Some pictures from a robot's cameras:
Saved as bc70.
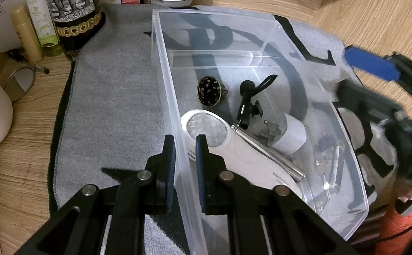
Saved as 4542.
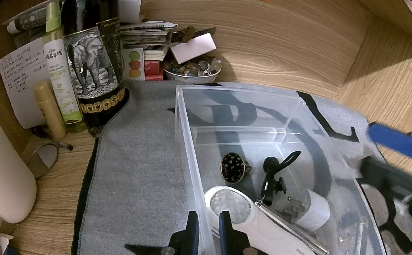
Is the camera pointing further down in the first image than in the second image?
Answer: yes
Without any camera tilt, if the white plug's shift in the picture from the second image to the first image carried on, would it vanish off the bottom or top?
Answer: top
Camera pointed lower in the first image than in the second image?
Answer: yes
